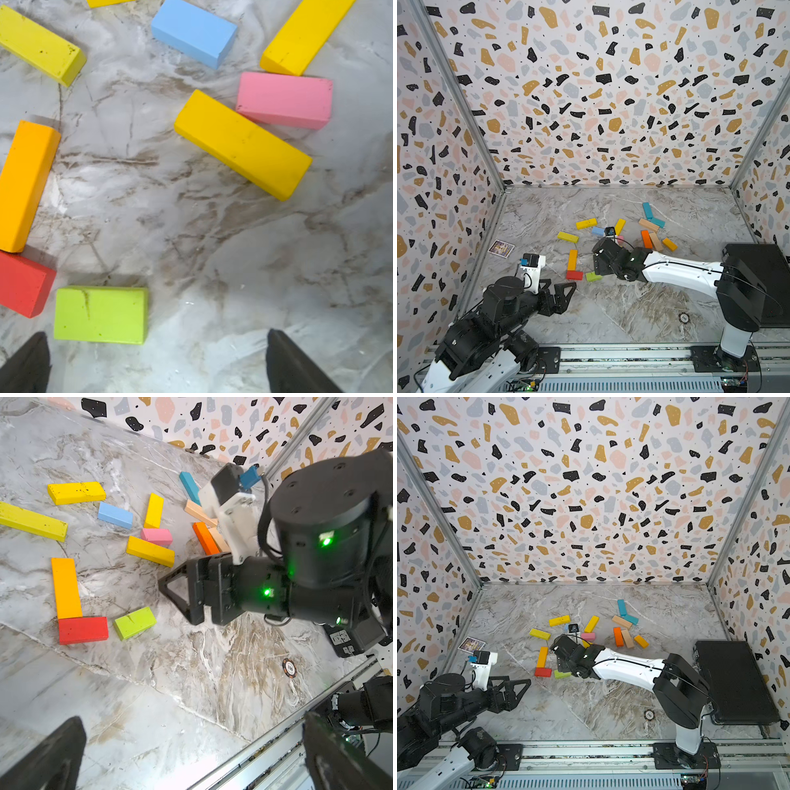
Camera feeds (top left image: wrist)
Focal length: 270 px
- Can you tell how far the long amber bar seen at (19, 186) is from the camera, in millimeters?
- The camera is 200mm from the long amber bar seen at (19, 186).
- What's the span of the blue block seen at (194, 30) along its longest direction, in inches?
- Roughly 2.5in.
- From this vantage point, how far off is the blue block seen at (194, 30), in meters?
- It's roughly 0.202m from the lens.
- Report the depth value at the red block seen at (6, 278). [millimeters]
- Looks like 189mm.
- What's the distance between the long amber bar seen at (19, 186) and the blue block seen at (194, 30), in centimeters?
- It comes to 16.8cm.
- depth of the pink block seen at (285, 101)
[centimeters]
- Around 18.3cm.
